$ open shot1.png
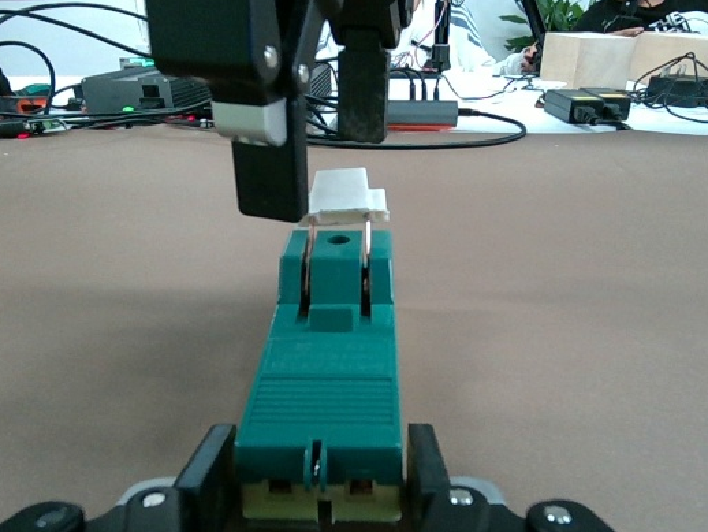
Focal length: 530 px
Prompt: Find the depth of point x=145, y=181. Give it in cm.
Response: Its depth is about 44.8 centimeters.

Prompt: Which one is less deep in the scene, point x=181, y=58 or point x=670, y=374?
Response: Pretty sure it's point x=181, y=58.

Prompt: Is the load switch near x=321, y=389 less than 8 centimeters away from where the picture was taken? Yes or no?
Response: No.

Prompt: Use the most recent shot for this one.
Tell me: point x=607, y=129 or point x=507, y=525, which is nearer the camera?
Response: It looks like point x=507, y=525 is nearer.

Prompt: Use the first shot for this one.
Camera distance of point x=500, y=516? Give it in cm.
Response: It's 11.6 centimeters away.

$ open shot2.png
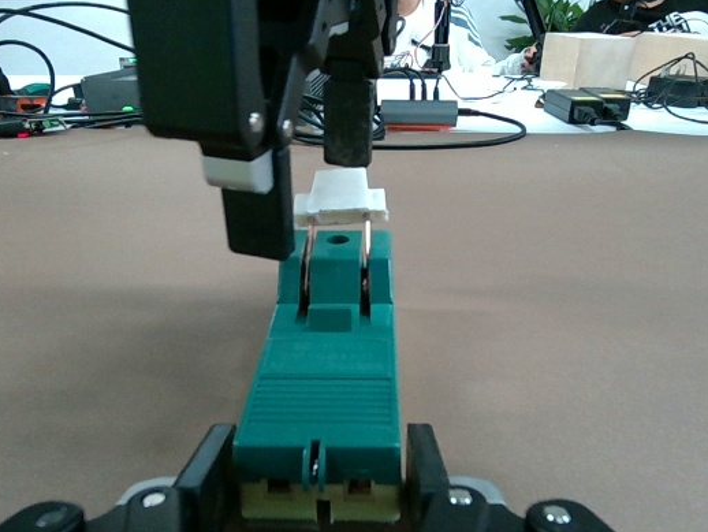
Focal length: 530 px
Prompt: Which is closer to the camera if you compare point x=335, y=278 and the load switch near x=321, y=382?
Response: That would be the load switch near x=321, y=382.

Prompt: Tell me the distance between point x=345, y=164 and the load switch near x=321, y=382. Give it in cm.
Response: It comes to 12.1 centimeters.

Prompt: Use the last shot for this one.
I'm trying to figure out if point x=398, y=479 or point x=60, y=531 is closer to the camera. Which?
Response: It's point x=60, y=531.

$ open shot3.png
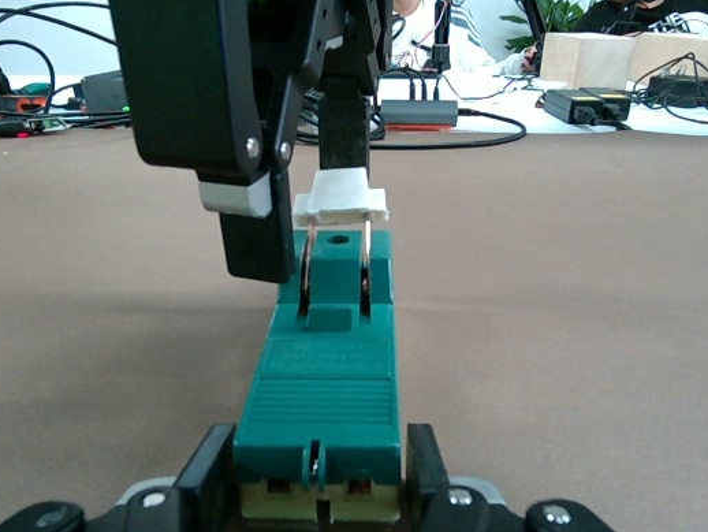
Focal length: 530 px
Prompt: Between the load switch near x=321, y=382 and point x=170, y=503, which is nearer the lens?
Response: Point x=170, y=503, I think.

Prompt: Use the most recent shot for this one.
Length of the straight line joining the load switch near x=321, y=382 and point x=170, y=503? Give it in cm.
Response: About 5.4 centimeters, straight-line.

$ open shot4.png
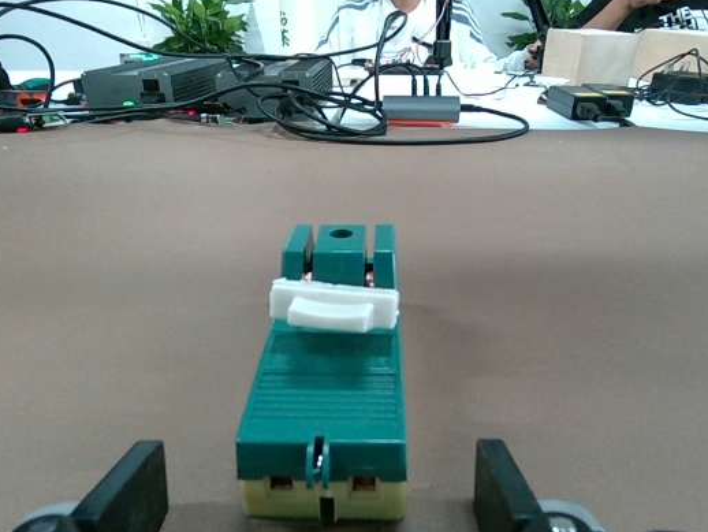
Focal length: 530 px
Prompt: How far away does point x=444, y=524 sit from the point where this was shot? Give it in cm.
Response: I'd say 13.9 centimeters.

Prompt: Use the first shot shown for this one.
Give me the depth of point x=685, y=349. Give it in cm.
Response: Approximately 21.3 centimeters.

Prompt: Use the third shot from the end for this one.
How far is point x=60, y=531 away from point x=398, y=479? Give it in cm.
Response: The distance is about 7.6 centimeters.

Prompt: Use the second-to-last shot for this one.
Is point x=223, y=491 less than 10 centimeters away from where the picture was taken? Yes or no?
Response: No.

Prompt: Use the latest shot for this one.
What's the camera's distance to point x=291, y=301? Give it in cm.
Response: Somewhere near 15.5 centimeters.

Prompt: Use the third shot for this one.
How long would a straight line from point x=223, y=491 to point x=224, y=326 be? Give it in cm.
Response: It comes to 10.4 centimeters.

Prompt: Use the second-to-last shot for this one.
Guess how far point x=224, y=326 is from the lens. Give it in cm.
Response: Close to 23.8 centimeters.

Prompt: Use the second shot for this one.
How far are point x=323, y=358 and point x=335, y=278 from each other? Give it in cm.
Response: approx 3.6 centimeters

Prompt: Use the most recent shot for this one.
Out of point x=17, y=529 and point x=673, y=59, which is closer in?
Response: point x=17, y=529

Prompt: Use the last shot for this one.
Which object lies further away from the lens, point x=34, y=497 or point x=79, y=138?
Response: It's point x=79, y=138.

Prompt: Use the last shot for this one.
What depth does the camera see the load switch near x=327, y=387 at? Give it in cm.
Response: That's 14.8 centimeters.

